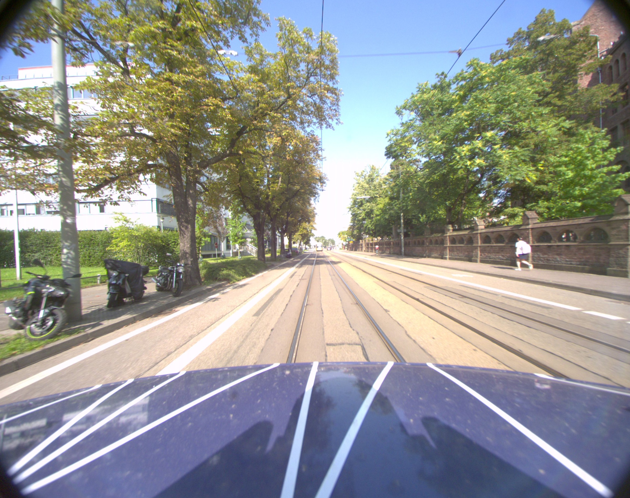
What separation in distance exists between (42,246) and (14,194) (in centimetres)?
1566

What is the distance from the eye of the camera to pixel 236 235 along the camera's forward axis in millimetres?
29486

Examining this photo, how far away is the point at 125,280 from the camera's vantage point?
20.3 ft

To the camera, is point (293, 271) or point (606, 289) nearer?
point (606, 289)

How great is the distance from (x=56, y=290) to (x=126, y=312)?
2246mm

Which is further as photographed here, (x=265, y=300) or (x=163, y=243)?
(x=163, y=243)

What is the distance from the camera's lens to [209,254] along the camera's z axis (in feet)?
132

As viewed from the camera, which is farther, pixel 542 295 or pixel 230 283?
pixel 230 283

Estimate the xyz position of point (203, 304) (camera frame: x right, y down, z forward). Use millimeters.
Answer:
(-3662, 1701, 7178)

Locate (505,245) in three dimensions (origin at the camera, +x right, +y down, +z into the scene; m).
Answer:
(10.78, -0.36, 12.63)

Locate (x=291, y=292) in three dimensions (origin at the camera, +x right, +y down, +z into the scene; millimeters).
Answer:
(-914, 1516, 8172)

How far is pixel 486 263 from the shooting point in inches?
550

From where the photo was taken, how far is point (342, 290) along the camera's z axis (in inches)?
326

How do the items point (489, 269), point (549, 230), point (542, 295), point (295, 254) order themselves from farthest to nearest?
point (295, 254)
point (489, 269)
point (549, 230)
point (542, 295)

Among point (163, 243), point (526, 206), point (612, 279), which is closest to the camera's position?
point (612, 279)

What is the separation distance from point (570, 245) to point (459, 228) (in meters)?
25.1

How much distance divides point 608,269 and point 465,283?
462 cm

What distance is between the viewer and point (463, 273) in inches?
481

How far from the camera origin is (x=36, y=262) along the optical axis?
1812 centimetres

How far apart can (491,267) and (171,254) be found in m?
22.7

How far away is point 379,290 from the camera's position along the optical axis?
8.06 m

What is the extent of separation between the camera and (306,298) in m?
7.01

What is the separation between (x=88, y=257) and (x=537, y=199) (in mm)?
38881
